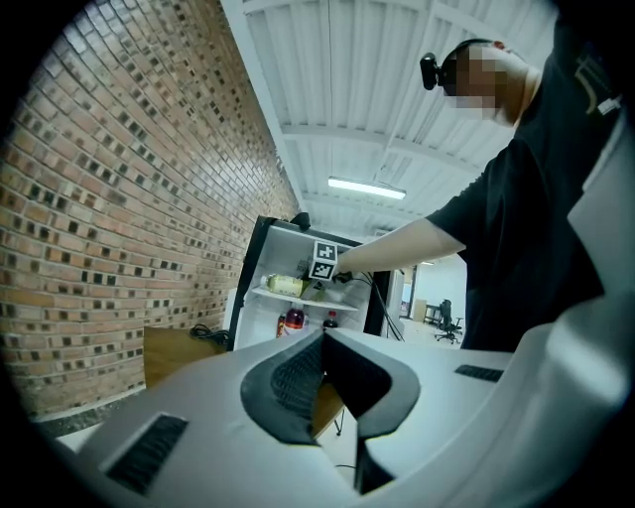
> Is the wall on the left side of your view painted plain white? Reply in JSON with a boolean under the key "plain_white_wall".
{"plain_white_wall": false}
> distance camera the point at (190, 256)
0.86m.
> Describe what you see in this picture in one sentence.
Beyond the gripper's dark jaws, a person in a black T-shirt with a head-mounted device reaches toward a small fridge holding drinks and other items, in a room with a brick wall and a white ceiling.
> Would you say the bottle at (282, 284) sits under 1m away from the camera? Yes or no?
Yes.
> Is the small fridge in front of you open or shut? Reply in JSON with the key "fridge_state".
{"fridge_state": "open"}
